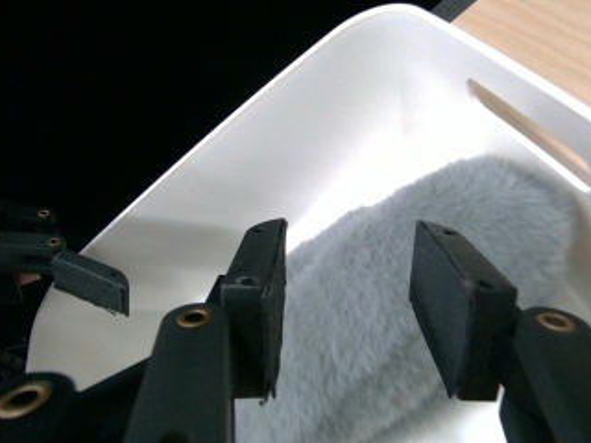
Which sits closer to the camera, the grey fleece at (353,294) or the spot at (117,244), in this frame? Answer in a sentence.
Out of the grey fleece at (353,294) and the spot at (117,244), closest to the camera is the grey fleece at (353,294).
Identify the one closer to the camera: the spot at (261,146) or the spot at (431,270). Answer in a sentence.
Out of the spot at (261,146) and the spot at (431,270), closest to the camera is the spot at (431,270).
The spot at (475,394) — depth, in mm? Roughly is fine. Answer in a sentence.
In camera coordinates, the spot at (475,394) has a depth of 75 mm.
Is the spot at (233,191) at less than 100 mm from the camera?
no
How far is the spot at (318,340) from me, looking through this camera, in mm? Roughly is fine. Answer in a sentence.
The spot at (318,340) has a depth from the camera of 169 mm.
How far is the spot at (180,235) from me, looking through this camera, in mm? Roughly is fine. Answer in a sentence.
The camera's distance to the spot at (180,235) comes out to 261 mm.
